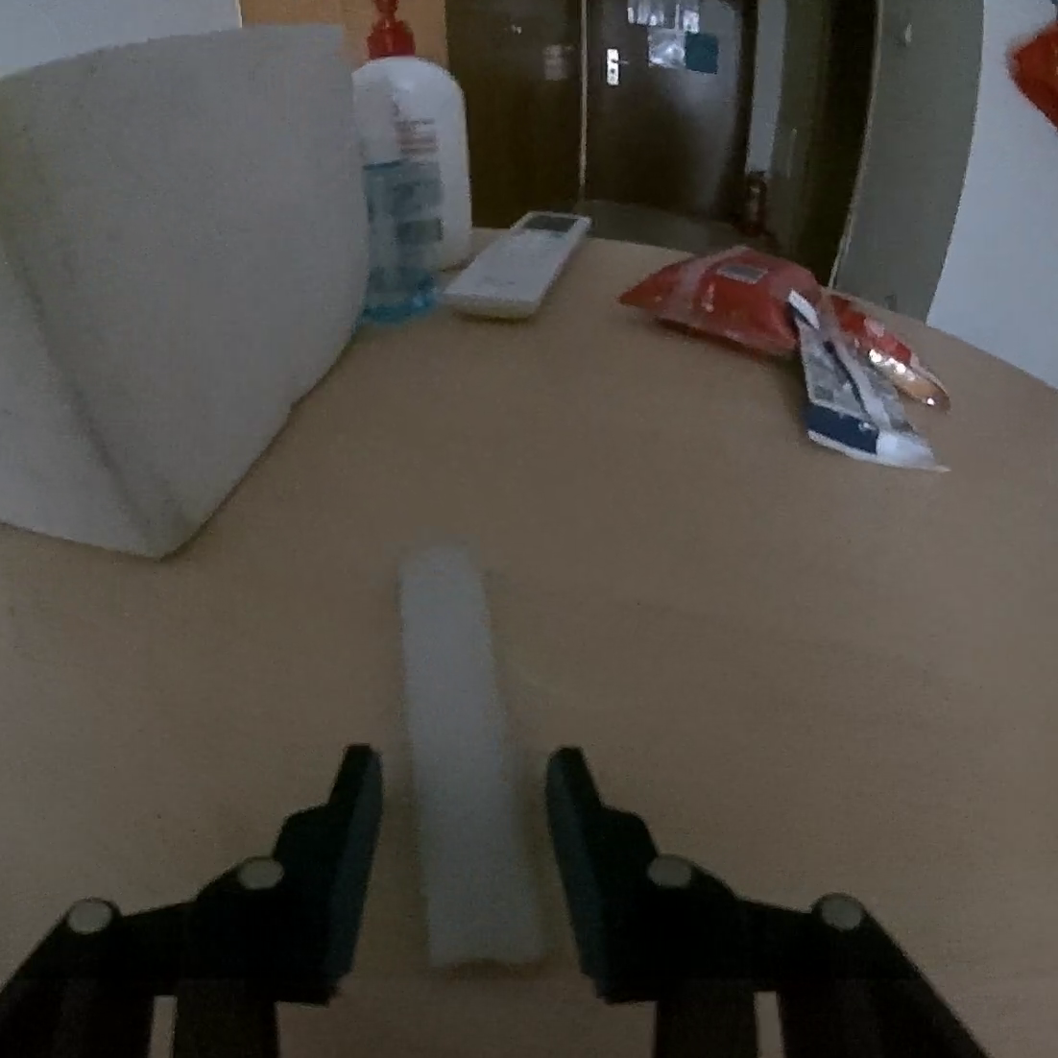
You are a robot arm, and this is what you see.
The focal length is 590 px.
If columns are counted from the image's left edge, is the pump bottle at pixel [432, 106]'s column number minus the blue-white wrapper at pixel [853, 407]'s positive or negative?
Answer: negative
Tap the blue-white wrapper at pixel [853, 407] on its right side, camera view. Does the blue-white wrapper at pixel [853, 407] end up farther or closer, relative to the white remote at pixel [519, 263]?
Answer: closer
